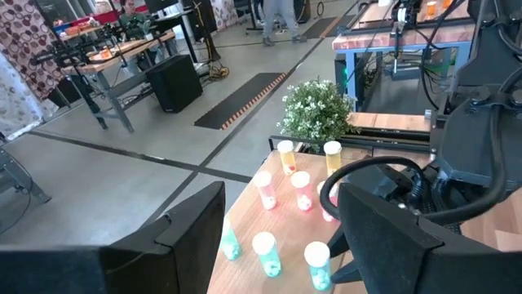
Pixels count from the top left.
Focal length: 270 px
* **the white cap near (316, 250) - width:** 2.7 centimeters
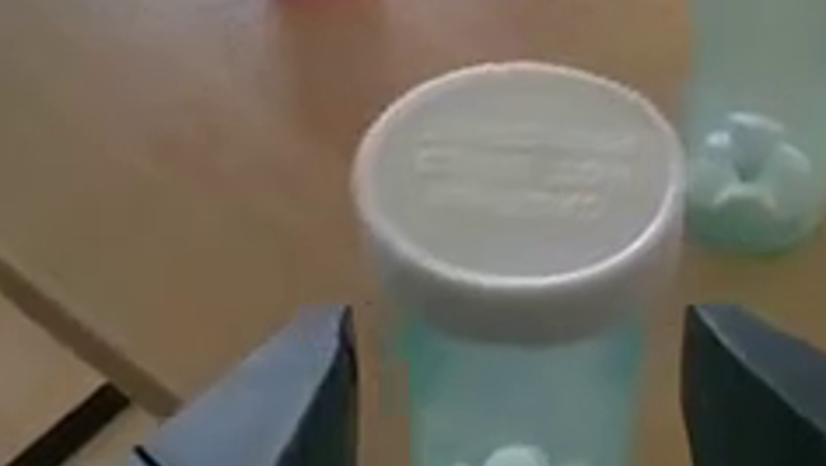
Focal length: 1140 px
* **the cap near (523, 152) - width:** 2.7 centimeters
